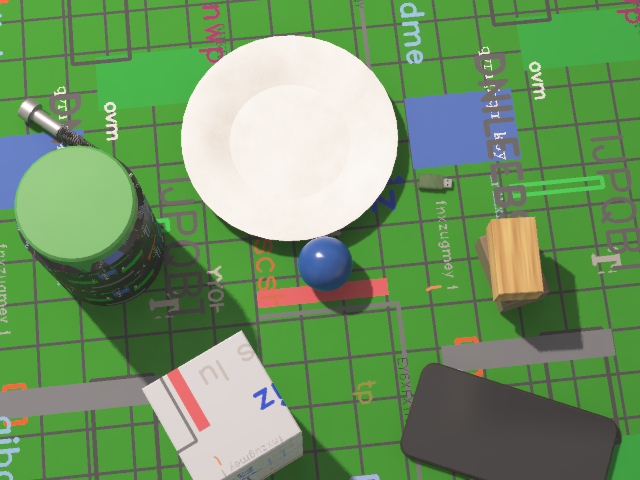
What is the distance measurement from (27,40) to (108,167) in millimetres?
234

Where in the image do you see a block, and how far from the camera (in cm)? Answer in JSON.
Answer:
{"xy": [514, 259], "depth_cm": 88.1}

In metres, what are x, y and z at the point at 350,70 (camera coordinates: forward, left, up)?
(0.964, -0.025, 0.139)

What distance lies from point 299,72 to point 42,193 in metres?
0.263

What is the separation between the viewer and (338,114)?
966mm

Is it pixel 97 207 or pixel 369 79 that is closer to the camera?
pixel 97 207

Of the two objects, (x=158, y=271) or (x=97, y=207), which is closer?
(x=97, y=207)

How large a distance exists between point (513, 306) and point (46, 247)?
0.360m

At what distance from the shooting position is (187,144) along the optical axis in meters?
0.945

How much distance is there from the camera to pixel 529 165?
3.154ft

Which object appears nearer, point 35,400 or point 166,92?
point 35,400

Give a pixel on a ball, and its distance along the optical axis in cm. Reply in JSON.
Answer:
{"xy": [325, 264], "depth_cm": 89.6}

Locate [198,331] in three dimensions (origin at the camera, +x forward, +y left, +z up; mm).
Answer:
(925, 95, -72)

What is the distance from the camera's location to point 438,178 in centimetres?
95.2

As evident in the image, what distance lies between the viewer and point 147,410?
910mm

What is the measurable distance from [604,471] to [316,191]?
31.1 centimetres

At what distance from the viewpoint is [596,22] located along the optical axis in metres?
0.993

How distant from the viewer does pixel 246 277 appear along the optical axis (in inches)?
36.85

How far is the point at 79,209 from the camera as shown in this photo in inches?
31.45
